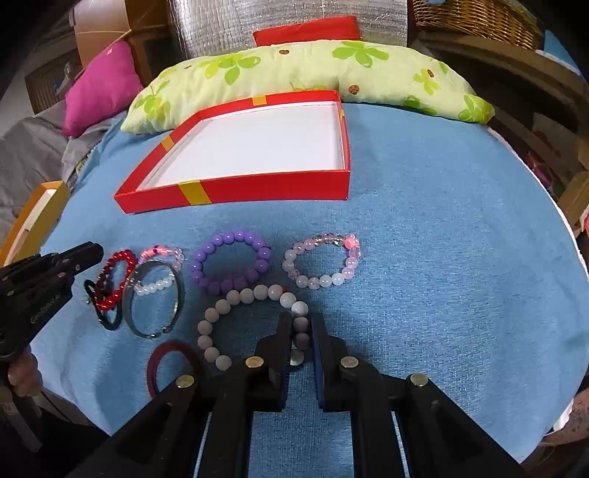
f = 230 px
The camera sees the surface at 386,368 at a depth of 11.1 cm.
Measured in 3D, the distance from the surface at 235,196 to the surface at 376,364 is 17.1 cm.
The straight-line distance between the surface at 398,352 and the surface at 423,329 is 2.3 cm.
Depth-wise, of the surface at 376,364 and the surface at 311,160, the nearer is the surface at 376,364.
